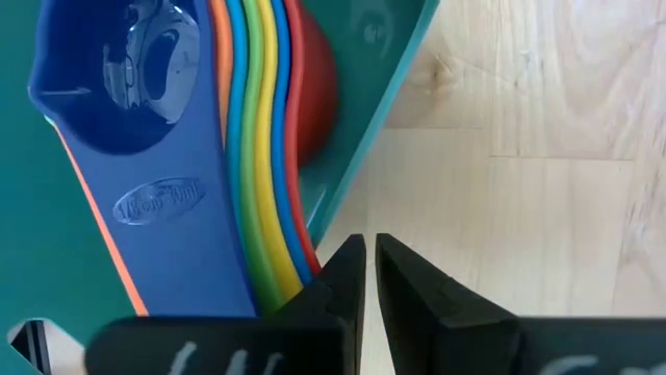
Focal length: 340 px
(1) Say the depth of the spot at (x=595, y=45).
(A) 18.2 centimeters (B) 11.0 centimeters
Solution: (B) 11.0 centimeters
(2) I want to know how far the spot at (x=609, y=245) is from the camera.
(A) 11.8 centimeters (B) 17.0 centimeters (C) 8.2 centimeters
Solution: (A) 11.8 centimeters
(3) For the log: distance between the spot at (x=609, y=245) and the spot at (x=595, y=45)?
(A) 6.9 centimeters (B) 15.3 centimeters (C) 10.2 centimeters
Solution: (A) 6.9 centimeters
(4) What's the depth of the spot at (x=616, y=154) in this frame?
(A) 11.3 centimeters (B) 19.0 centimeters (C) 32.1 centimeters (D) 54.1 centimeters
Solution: (A) 11.3 centimeters
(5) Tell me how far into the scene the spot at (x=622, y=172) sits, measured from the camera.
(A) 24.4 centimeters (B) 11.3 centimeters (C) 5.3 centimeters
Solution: (B) 11.3 centimeters
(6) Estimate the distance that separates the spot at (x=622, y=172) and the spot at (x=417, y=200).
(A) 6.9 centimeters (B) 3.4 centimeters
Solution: (A) 6.9 centimeters
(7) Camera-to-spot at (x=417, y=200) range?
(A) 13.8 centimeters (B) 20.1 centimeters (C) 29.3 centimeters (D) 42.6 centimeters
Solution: (A) 13.8 centimeters
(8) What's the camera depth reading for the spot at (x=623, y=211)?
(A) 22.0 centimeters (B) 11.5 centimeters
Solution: (B) 11.5 centimeters
